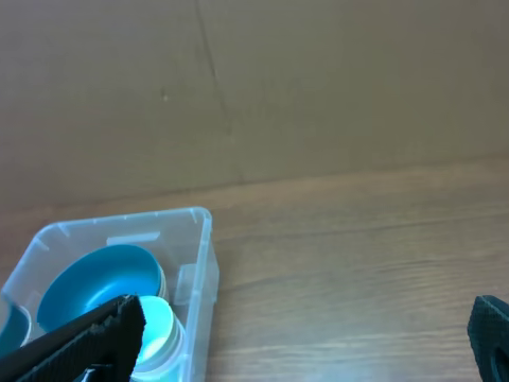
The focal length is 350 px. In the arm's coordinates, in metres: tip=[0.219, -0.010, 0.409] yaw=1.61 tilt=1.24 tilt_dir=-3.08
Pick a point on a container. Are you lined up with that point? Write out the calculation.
Container: at (205, 264)
Where the gripper would land, going straight down: below the image
Error right in the image ≈ -0.156 m
Error up in the image ≈ 0.223 m
Image right, in the arm's axes = (cos(yaw), sin(yaw)) = (cos(1.61), sin(1.61)) = (-0.039, 0.999)
Image up, in the arm's axes = (-sin(yaw), cos(yaw)) = (-0.999, -0.039)
Move = error right × image right + error up × image up = -0.156 × (-0.039, 0.999) + 0.223 × (-0.999, -0.039) = (-0.217, -0.165) m
New position = tip + move = (0.219, -0.010) + (-0.217, -0.165) = (0.002, -0.175) m
Length of the move = √((-0.217)² + (-0.165)²) = 0.273 m
Lined up (within 0.02 m)? 0.273 ≥ 0.02, so no
